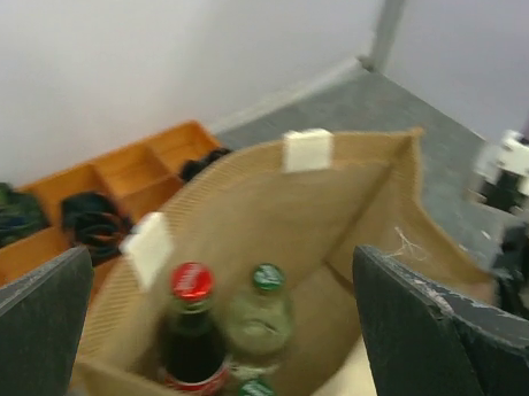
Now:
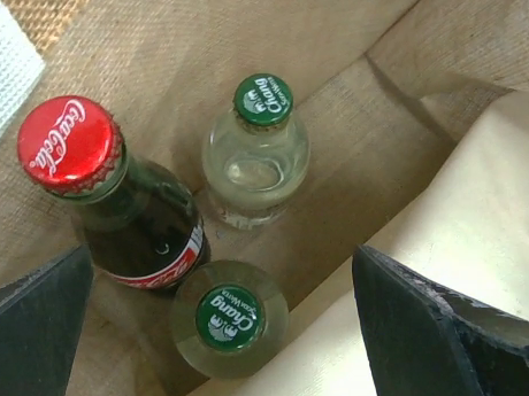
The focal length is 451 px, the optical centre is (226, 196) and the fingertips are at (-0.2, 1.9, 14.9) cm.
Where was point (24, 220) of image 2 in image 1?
[147, 333]
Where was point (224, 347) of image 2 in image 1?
out of view
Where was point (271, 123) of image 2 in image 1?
[273, 289]
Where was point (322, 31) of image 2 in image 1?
[295, 244]
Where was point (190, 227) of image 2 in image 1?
[225, 354]
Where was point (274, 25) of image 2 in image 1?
[265, 239]
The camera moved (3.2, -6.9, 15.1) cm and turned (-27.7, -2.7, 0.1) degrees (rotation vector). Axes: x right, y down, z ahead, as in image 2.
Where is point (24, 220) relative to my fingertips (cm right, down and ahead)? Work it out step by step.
Match in image 1: (147, 333)
Lens distortion: small
Without the rotation = (147, 333) rotated by (27.7, 2.7, -0.1) degrees = (171, 110)
Parallax in x = 171 - 24 = 147 px
Pixels from centre = 171 - 226 = -55 px
Depth = (focal length * move right - pixels from centre * move ahead) / parallax = (451 * 3.2 - (-55) * 15.1) / 147 = (1443.2 - (-830.5)) / 147 = 2273.7 / 147 = 15.5 cm
Right of the camera = (x - centre x) * depth / focal length = (24 - 226) * 15.5 / 451 = -6.9 cm
Down from the camera = (y - centre y) * depth / focal length = (220 - 196) * 15.5 / 451 = 0.8 cm
Offset = (right, down, depth) - fingertips = (-6.9, 0.8, 15.5) - (-0.2, 1.9, 14.9) = (-6.7, -1.1, 0.6) cm
Between the fingers? no
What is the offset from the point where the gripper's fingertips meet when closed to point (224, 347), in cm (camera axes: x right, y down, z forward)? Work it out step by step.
Match in image 1: out of view, so can't triangulate
Depth: about 17.3 cm
Right of the camera = (x - centre x) * depth / focal length = (224 - 226) * 17.3 / 451 = -0.1 cm
Down from the camera = (y - centre y) * depth / focal length = (347 - 196) * 17.3 / 451 = 5.8 cm
Offset = (right, down, depth) - fingertips = (-0.1, 5.8, 17.3) - (-0.2, 1.9, 14.9) = (0.1, 3.9, 2.4) cm
Between the fingers? no
